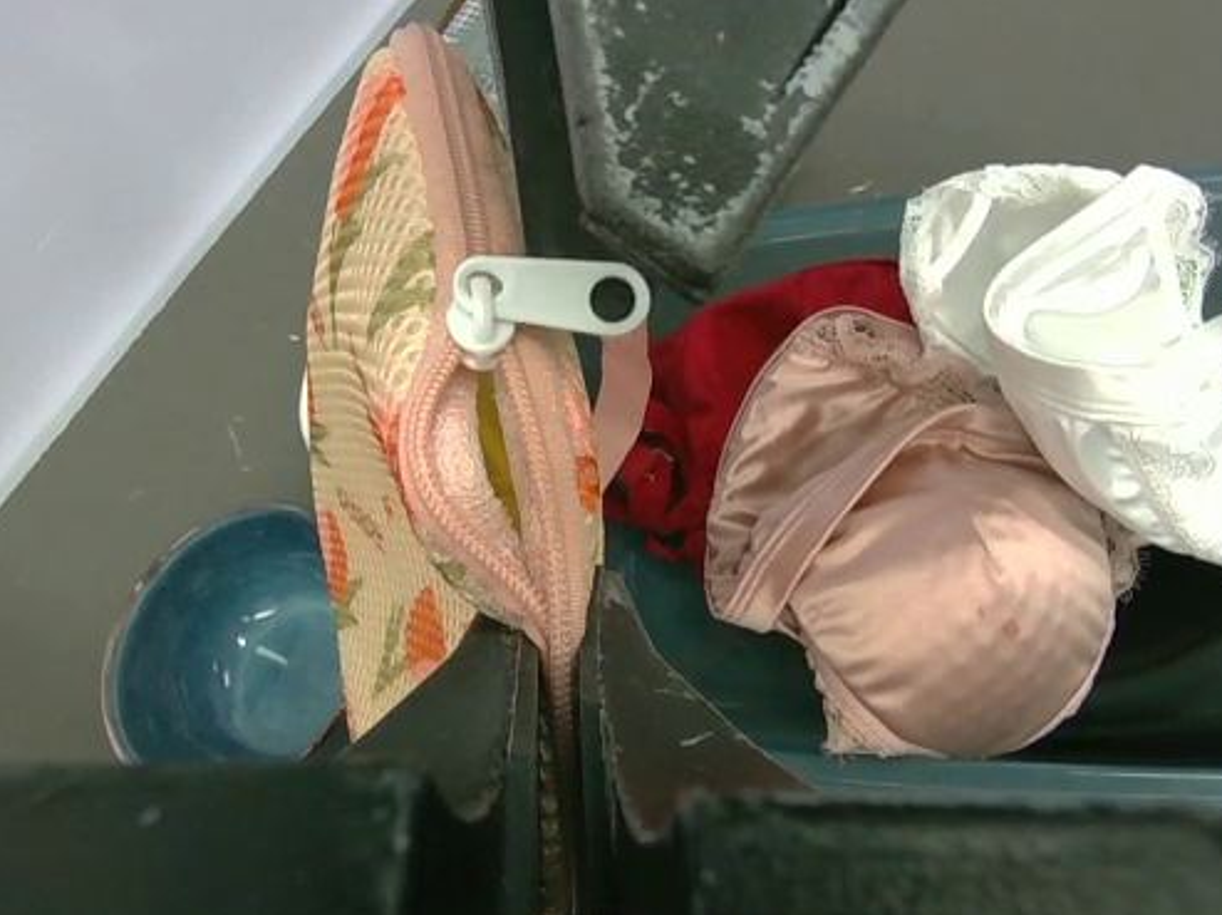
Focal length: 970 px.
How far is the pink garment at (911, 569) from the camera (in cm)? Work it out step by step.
Physical span ≈ 15.9 cm
Edge pixels: (757, 386), (1046, 729)
Apparent span = √((1046 − 757)² + (729 − 386)²) = 449 px
Depth = focal length × physical span / apparent span = 970 × 15.9 / 449 = 34.3 cm
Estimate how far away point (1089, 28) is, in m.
0.54
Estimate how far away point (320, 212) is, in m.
0.66
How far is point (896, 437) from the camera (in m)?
0.34
